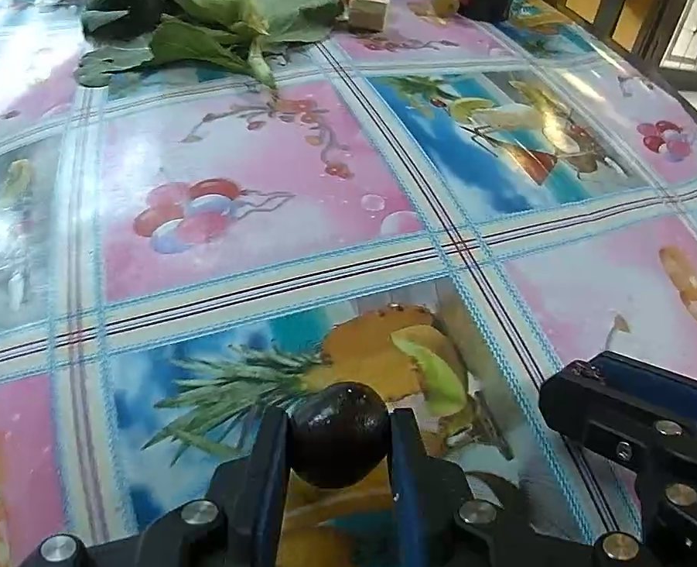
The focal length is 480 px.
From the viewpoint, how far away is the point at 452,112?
0.813 feet

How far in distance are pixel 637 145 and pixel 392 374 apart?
0.757 feet

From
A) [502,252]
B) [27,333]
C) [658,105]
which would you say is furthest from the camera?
[658,105]

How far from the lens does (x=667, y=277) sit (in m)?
0.190

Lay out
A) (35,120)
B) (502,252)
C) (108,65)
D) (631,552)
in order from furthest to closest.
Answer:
1. (108,65)
2. (35,120)
3. (502,252)
4. (631,552)

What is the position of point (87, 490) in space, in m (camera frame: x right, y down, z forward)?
(-0.078, 0.062, 0.118)

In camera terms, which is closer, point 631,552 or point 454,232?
point 631,552

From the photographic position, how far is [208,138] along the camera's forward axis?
0.707 ft

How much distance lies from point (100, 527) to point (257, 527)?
0.074 m

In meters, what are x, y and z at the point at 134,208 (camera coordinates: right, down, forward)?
(-0.089, -0.032, 0.185)

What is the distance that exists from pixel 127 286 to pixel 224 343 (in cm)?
4.5

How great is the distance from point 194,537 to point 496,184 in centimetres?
19.4

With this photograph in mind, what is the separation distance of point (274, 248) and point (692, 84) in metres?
3.070

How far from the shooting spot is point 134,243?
174 mm

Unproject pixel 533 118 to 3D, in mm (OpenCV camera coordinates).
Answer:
(109, -98, 255)

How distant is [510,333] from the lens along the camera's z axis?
165mm

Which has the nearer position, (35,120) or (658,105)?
(35,120)

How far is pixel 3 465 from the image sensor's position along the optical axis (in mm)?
116

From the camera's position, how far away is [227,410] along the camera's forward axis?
14.0 cm

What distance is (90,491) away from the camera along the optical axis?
0.387 ft

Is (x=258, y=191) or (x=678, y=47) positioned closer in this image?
(x=258, y=191)

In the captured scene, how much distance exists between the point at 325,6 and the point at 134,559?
0.334 meters

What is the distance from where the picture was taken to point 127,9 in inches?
10.88
